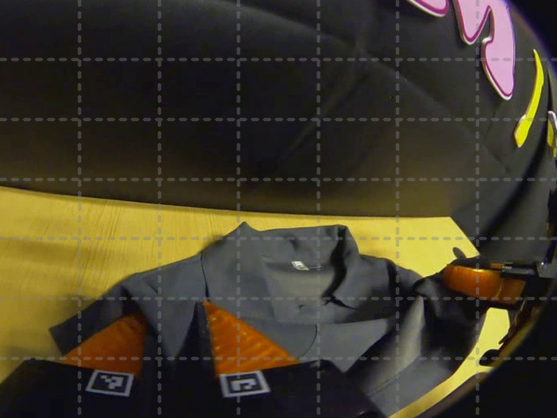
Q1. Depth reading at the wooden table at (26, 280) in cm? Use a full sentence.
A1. From the viewpoint of this photo, the wooden table at (26, 280) is 14.4 cm away.

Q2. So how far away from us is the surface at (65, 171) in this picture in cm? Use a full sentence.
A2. In camera coordinates, the surface at (65, 171) has a depth of 18.4 cm.

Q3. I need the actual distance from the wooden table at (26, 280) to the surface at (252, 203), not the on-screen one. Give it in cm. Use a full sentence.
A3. The actual distance between the wooden table at (26, 280) and the surface at (252, 203) is close to 25.4 cm.

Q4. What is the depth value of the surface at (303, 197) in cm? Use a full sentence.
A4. The distance from the camera to the surface at (303, 197) is 31.1 cm.

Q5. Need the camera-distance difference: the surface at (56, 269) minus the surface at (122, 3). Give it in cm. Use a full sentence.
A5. Taking the surface at (122, 3) as the reference, the surface at (56, 269) is farther away by 8.7 cm.

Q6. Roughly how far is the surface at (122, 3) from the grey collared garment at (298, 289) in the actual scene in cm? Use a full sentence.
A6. The grey collared garment at (298, 289) lies at a distance from the surface at (122, 3) of about 30.7 cm.

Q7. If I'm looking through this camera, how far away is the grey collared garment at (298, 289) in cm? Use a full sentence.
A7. In camera coordinates, the grey collared garment at (298, 289) has a depth of 27.1 cm.

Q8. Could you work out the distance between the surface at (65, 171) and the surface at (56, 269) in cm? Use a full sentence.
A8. The direct distance between the surface at (65, 171) and the surface at (56, 269) works out to 10.9 cm.

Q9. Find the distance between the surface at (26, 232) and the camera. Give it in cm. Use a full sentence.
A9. The estimated depth of the surface at (26, 232) from the camera is 17.5 cm.

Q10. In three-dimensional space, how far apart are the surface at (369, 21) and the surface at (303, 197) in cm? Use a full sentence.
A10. As the crow flies, the surface at (369, 21) to the surface at (303, 197) is 22.1 cm.

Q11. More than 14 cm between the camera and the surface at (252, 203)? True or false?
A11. True.

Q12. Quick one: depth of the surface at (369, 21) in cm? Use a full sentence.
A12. The depth at the surface at (369, 21) is 13.5 cm.

